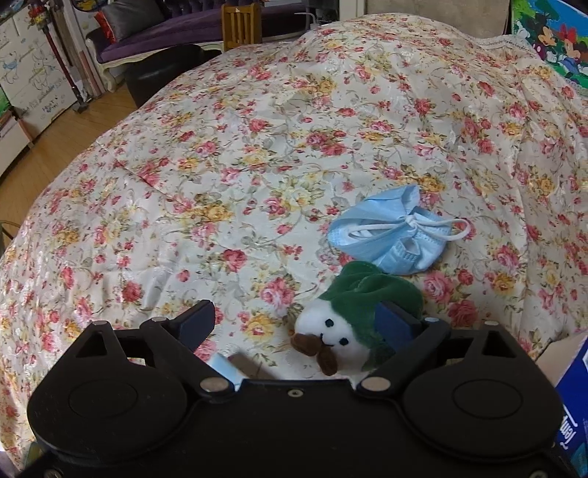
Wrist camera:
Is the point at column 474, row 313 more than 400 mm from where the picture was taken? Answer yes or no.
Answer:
No.
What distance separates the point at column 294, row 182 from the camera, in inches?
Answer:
Looks like 11.0 in.
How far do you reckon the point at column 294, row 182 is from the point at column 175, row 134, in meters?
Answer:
Estimated: 0.213 m.
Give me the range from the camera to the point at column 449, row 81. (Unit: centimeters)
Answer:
That's 29.3 cm.
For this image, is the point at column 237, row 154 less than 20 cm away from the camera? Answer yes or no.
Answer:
No.
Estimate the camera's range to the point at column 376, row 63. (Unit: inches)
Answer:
About 12.3 in from the camera.
